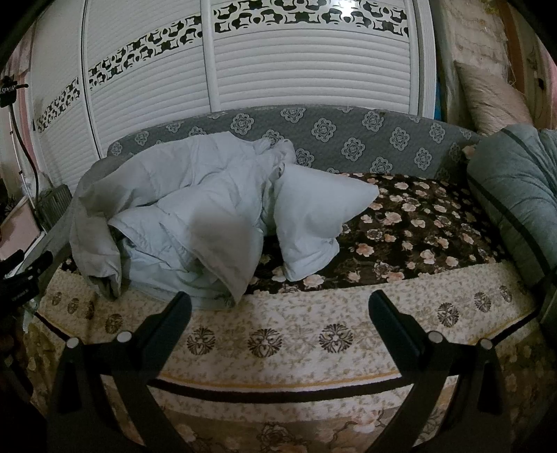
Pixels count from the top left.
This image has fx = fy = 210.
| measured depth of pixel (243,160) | 546 mm |
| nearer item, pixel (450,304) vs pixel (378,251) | Pixel (450,304) |
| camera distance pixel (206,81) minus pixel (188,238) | 465 mm |
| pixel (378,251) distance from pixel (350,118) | 472 mm |
